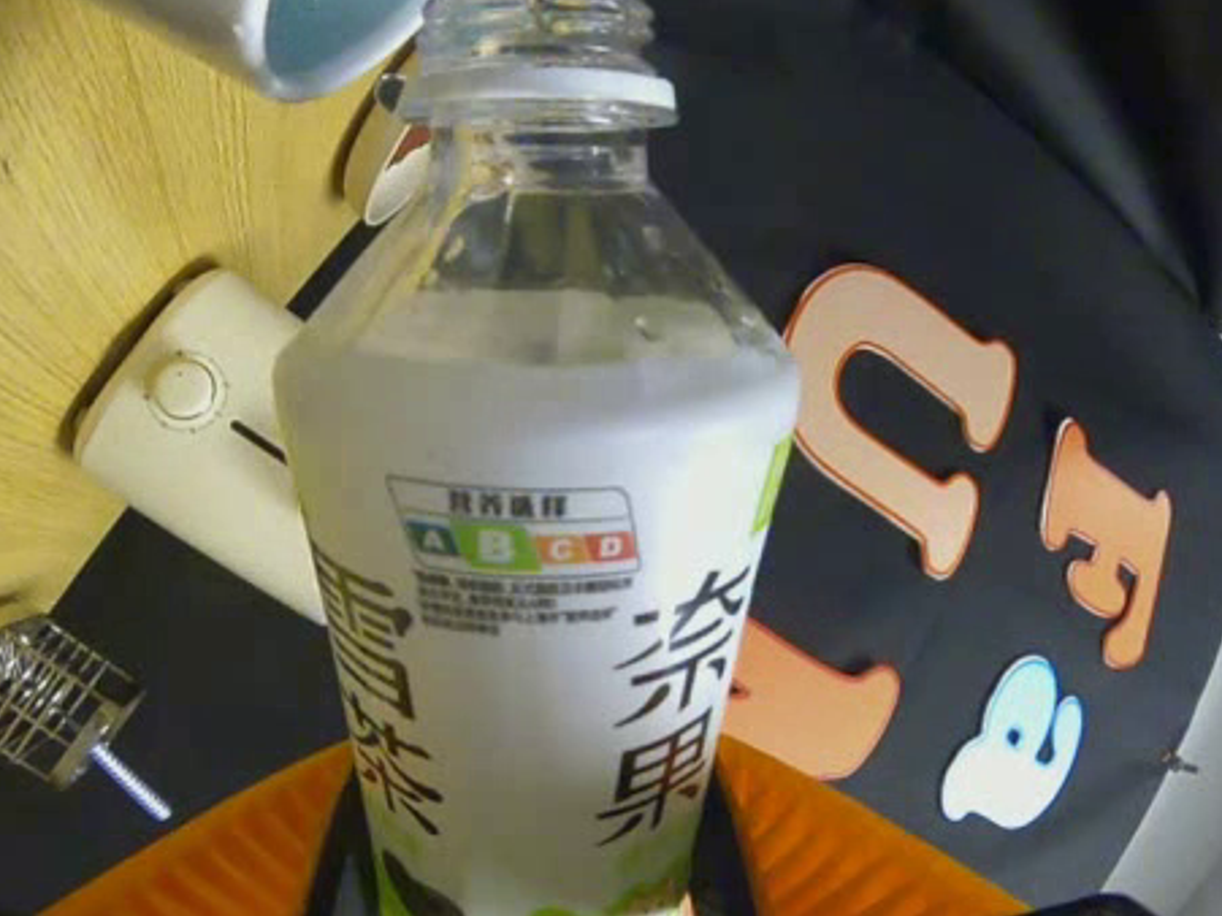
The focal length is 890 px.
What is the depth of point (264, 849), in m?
0.098
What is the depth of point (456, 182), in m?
0.091
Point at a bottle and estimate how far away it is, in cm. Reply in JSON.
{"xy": [532, 372], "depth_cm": 7.6}
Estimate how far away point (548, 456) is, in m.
0.075
